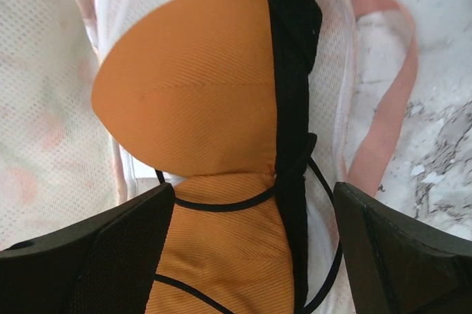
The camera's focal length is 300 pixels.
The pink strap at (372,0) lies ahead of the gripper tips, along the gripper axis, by 10.3 centimeters.
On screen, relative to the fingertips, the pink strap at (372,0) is higher.
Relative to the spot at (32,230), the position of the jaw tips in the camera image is higher.
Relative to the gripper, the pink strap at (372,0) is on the right.
